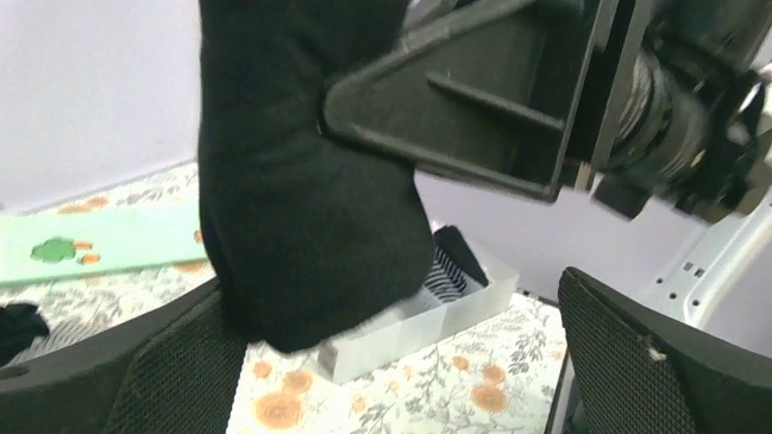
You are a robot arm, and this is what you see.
### would the black cloth near <315, 224> travel farther from the camera or closer to it on its way to the white box near <420, 320>?
farther

### With respect to the picture, does the black cloth near <315, 224> head down or up to reach the white box near <420, 320>?
down

### Which direction, right or left, takes the gripper farther from the black cloth near <315, 224>?
right

